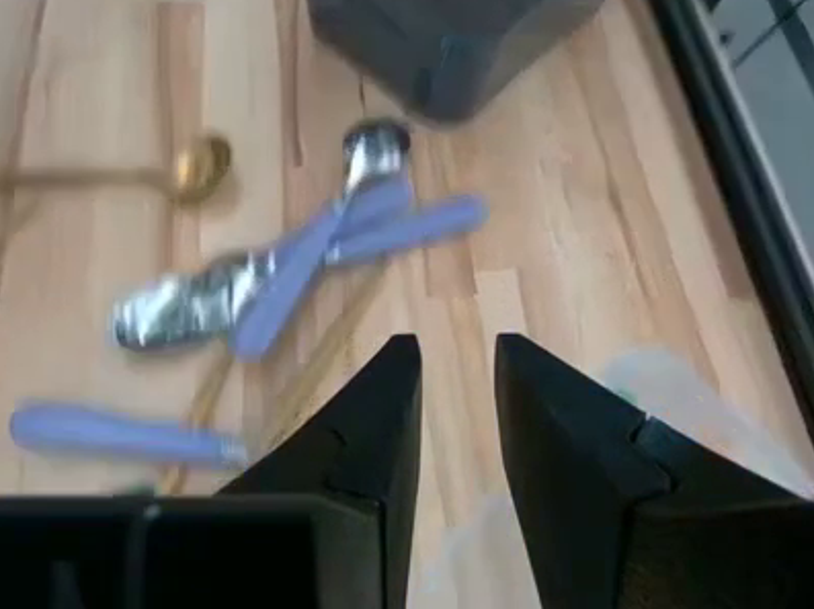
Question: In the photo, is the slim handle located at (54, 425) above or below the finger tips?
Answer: below

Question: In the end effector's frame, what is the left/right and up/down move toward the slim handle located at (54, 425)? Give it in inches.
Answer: left by 6.1 in; down by 4.3 in

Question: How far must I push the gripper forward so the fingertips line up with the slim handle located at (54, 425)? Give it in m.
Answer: 0.132 m

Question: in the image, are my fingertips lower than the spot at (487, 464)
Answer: no

